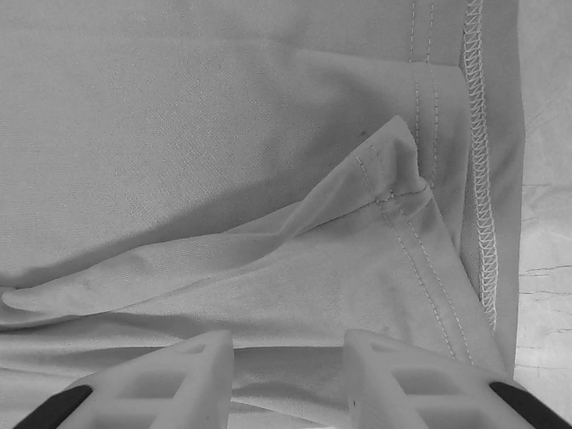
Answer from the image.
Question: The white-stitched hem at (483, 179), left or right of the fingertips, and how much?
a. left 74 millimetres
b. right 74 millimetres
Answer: b

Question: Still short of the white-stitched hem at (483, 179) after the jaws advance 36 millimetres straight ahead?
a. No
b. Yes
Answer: b

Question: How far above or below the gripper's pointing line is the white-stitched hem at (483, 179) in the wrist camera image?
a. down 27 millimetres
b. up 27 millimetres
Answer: b

